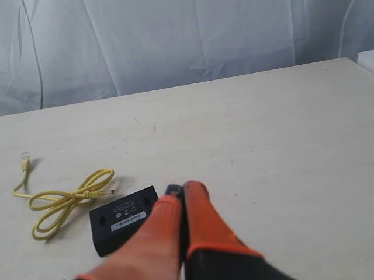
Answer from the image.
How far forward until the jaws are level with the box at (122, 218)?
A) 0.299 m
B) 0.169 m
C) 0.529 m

B

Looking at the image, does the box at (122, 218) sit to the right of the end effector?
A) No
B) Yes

A

